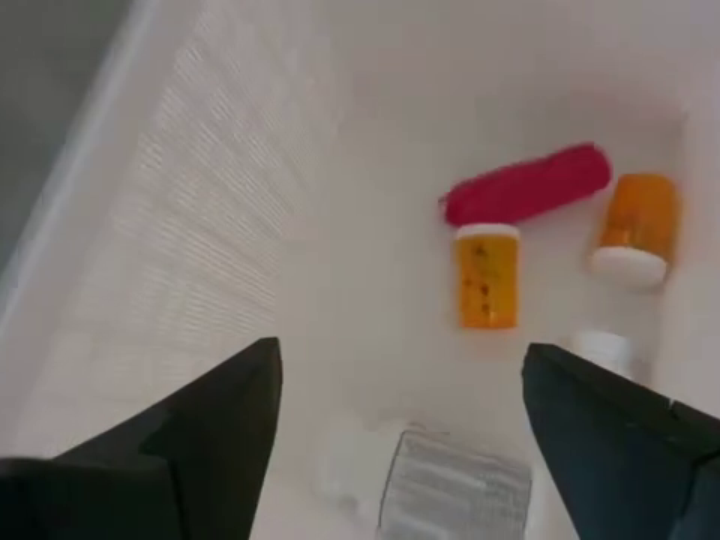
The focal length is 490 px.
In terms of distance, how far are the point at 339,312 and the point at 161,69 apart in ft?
0.770

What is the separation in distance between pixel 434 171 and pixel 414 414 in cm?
21.1

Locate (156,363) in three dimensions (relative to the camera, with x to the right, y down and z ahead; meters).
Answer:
(-0.107, 0.049, 0.254)

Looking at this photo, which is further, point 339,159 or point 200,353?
point 339,159

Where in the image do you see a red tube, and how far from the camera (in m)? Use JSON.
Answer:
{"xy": [525, 183], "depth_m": 0.351}

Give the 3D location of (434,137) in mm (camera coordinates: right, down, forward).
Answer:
(67, -120, 441)

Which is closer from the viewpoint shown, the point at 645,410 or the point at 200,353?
the point at 645,410

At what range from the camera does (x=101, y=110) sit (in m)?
0.202

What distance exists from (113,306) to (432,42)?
278mm

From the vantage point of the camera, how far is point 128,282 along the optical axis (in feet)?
0.751

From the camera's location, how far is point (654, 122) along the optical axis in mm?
355

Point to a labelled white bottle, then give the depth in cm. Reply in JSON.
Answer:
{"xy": [437, 473], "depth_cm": 31.7}

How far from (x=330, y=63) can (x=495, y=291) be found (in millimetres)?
208

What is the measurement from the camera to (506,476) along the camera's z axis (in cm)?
30.6

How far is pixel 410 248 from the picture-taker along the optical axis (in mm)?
416

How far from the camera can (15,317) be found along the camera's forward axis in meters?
0.183

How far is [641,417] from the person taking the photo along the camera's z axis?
0.227 ft

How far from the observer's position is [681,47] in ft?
0.964

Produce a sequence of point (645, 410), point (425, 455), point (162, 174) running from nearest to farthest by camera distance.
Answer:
point (645, 410)
point (162, 174)
point (425, 455)
